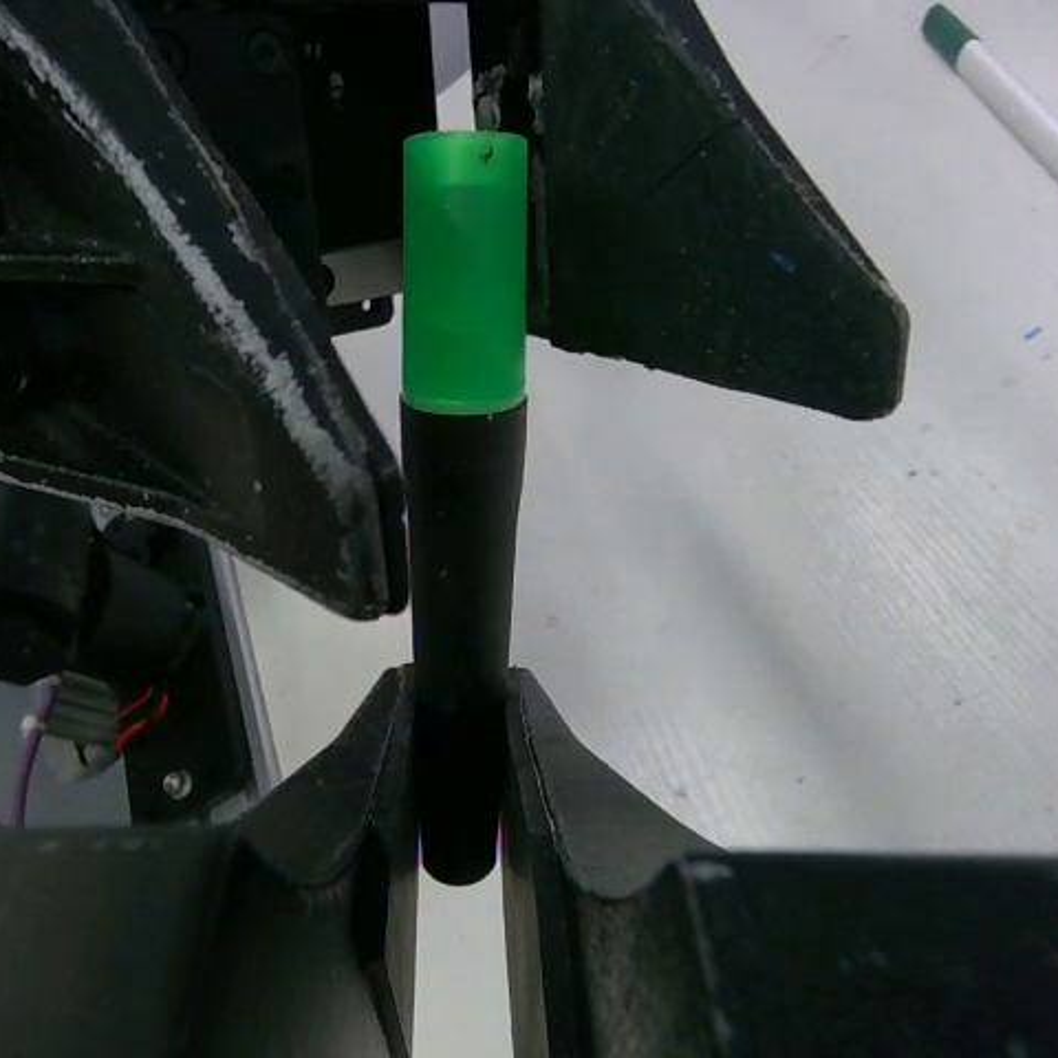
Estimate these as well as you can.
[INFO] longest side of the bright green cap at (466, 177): 0.030 m
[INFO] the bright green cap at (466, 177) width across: 0.014 m
